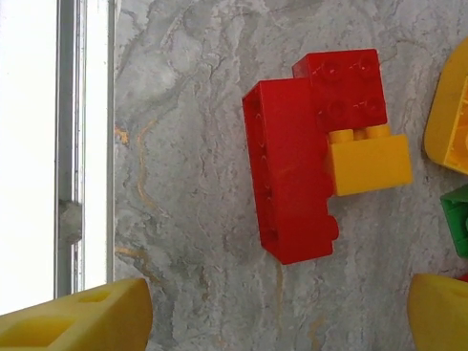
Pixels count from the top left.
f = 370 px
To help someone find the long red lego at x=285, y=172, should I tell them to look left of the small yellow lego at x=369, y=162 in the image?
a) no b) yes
b
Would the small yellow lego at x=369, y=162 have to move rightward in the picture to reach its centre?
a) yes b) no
b
